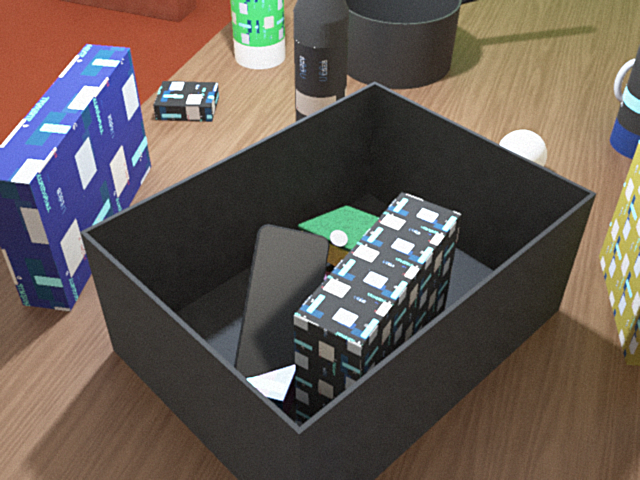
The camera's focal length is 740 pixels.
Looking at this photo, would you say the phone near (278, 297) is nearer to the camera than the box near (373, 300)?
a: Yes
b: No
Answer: b
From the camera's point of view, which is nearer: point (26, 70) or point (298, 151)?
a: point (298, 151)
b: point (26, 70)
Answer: a
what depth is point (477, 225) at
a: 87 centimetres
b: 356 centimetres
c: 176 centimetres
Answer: a
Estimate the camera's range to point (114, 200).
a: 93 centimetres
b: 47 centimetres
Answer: a
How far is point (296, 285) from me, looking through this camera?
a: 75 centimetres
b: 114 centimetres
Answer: a
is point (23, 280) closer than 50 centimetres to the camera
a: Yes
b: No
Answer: b
